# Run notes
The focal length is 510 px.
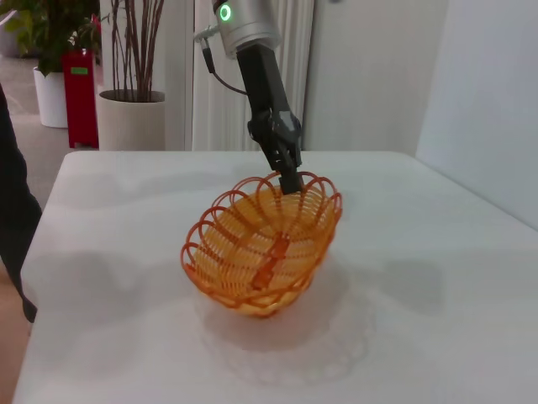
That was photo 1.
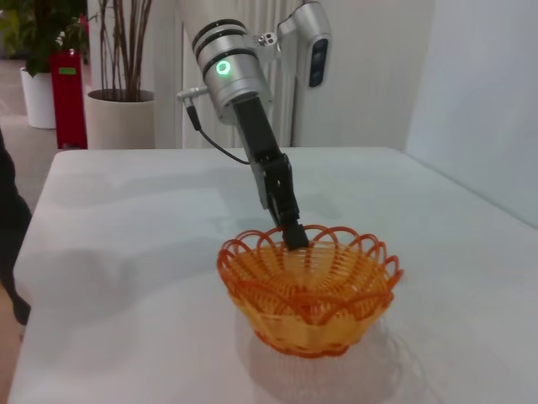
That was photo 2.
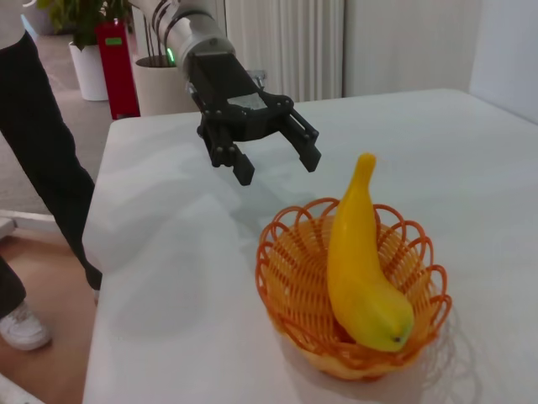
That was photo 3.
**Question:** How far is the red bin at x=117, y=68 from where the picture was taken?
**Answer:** Approx. 2976 mm

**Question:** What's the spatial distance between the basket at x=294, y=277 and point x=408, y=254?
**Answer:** Approx. 88 mm

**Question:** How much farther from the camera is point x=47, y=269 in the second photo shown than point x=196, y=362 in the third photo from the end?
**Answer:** 104 mm

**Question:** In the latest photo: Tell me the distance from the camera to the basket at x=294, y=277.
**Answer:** Approx. 382 mm

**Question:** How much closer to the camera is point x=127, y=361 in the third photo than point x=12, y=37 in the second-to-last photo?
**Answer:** 2641 mm

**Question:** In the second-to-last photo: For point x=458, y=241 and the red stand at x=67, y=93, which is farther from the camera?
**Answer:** The red stand at x=67, y=93

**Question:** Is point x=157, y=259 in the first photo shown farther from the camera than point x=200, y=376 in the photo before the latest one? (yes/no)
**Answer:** Yes

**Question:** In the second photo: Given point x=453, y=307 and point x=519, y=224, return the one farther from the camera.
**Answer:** Point x=519, y=224

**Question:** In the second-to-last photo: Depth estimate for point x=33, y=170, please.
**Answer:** Approx. 2587 mm

